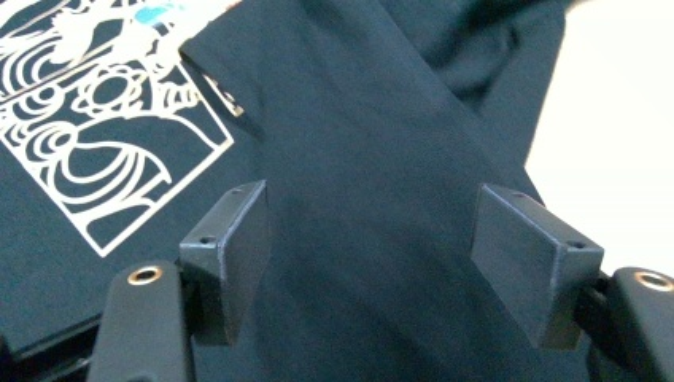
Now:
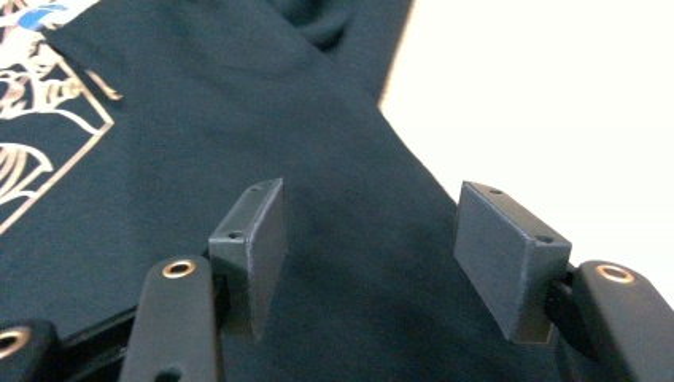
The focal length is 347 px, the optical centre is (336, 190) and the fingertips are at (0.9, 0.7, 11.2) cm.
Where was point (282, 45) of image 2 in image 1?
[421, 92]
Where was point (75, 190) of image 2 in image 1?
[195, 205]
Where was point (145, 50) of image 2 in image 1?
[278, 74]
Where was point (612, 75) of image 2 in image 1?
out of view
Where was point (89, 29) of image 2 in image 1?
[220, 41]
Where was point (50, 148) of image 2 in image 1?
[169, 157]
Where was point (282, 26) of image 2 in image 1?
[421, 70]
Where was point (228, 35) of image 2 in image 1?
[366, 73]
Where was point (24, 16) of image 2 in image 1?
[141, 11]
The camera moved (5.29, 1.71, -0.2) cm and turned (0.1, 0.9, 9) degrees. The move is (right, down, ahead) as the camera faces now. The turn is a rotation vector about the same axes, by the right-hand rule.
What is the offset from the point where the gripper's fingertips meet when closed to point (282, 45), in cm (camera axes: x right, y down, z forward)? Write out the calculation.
Match in image 1: (421, 92)
Lens distortion: small
Corrected for the turn = (421, 92) rotated by (-0.1, -0.9, -9) degrees = (399, 81)
Disparity in x = 399 - 282 = 117 px
Pixels from centre = 399 - 336 = 63 px
Depth = (focal length · move right - pixels from centre · move ahead) / disparity = (347 · 5.29 - 63 · (-0.2)) / 117 = (1835.63 - (-12.6)) / 117 = 1848.23 / 117 = 15.8 cm
Right of the camera = (x - centre x) · depth / focal length = (282 - 336) · 15.8 / 347 = -2.5 cm
Down from the camera = (y - centre y) · depth / focal length = (45 - 190) · 15.8 / 347 = -6.6 cm
Offset = (right, down, depth) - fingertips = (-2.5, -6.6, 15.8) - (0.9, 0.7, 11.2) = (-3.4, -7.3, 4.6) cm
Is that point where the fingertips would close? no
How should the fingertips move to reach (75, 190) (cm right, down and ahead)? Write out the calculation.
Match in image 1: (195, 205)
Lens distortion: small
Corrected for the turn = (195, 205) rotated by (-0.1, -0.9, -9) degrees = (193, 228)
Disparity in x = 193 - 75 = 118 px
Pixels from centre = 193 - 336 = -143 px
Depth = (focal length · move right - pixels from centre · move ahead) / disparity = (347 · 5.29 - (-143) · (-0.2)) / 118 = (1835.63 - 28.6) / 118 = 1807.03 / 118 = 15.3 cm
Right of the camera = (x - centre x) · depth / focal length = (75 - 336) · 15.3 / 347 = -11.5 cm
Down from the camera = (y - centre y) · depth / focal length = (190 - 190) · 15.3 / 347 = 0.0 cm
Offset = (right, down, depth) - fingertips = (-11.5, 0.0, 15.3) - (0.9, 0.7, 11.2) = (-12.4, -0.7, 4.1) cm
Is that point where the fingertips would close? no
